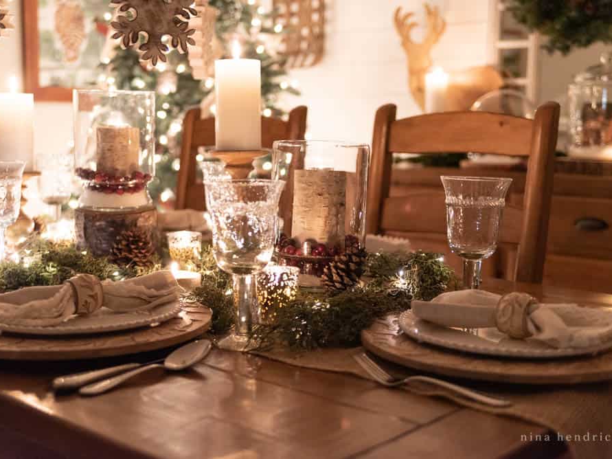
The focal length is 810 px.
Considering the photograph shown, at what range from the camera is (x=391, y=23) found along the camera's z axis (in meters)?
4.74

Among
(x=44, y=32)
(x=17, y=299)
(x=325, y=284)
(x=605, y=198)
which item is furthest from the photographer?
(x=44, y=32)

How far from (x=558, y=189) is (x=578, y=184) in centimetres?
8

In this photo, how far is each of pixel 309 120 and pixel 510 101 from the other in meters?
2.42

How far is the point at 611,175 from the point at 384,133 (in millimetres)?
1161

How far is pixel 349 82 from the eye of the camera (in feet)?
16.5

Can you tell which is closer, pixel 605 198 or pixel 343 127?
pixel 605 198

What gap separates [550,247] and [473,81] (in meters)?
1.00

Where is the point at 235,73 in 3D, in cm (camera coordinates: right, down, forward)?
(-10, -23, 120)

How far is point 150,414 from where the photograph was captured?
71 centimetres

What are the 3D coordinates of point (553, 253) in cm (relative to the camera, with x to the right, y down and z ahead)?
(83, 8, 274)

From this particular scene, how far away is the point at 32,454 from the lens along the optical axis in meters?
0.75

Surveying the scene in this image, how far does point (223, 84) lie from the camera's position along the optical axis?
1.19m

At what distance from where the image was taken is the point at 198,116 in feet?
7.37

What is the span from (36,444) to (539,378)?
48cm

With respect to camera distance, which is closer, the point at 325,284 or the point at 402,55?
the point at 325,284

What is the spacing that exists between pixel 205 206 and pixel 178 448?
1599mm

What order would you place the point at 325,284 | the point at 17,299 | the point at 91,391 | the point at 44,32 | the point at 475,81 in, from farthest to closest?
the point at 44,32 > the point at 475,81 > the point at 325,284 > the point at 17,299 > the point at 91,391

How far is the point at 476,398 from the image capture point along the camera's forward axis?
746mm

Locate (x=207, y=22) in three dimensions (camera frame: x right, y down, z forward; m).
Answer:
(-0.22, -0.47, 1.83)

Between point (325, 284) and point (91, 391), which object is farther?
point (325, 284)

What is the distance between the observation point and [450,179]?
1.09m

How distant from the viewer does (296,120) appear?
6.55 feet
